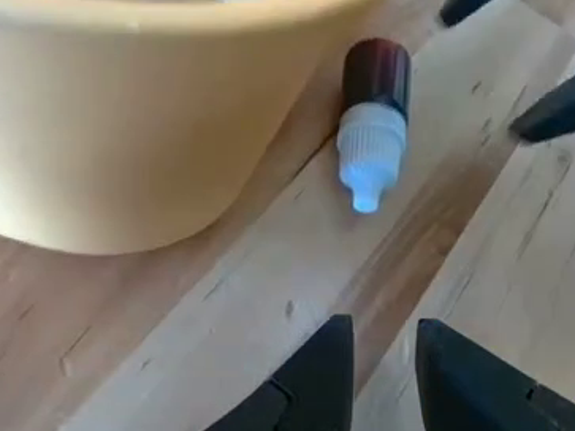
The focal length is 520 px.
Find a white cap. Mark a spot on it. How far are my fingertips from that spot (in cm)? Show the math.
Where the fingertips would meet: pixel (392, 344), depth: about 11.0 cm
White cap: pixel (371, 125), depth: about 12.6 cm
Forward = object depth - fingertip depth = 12.6 - 11.0 = 1.6 cm
Right of the fingertips: about -0.4 cm
Down from the fingertips: about -5.1 cm
Total distance = sqrt(forward^2 + right^2 + down^2) = sqrt(1.6^2 + (-0.4)^2 + (-5.1)^2) = 5.4 cm
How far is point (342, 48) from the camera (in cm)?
15.5
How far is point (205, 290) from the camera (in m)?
0.112
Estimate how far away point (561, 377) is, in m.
0.132
